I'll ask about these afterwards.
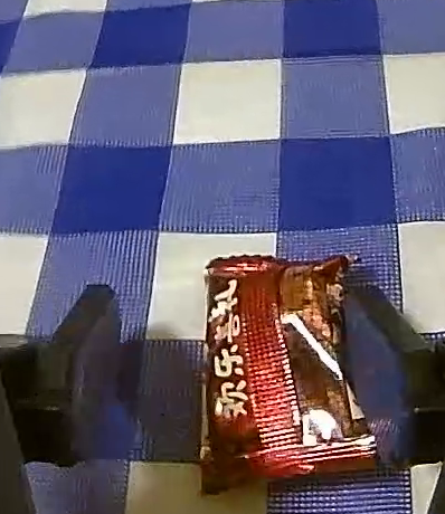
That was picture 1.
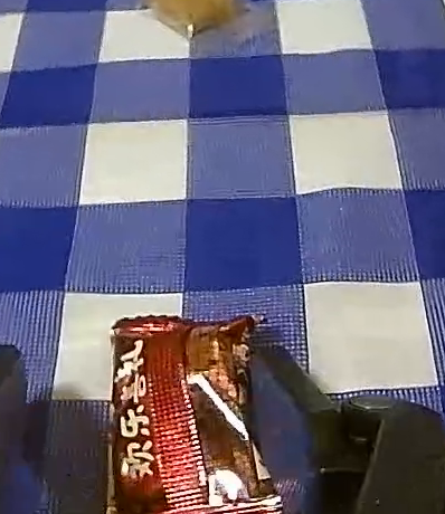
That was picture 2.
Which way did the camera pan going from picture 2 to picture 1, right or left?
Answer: Left.
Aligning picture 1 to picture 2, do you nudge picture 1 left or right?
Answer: Left.
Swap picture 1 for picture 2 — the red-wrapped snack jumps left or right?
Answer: Left.
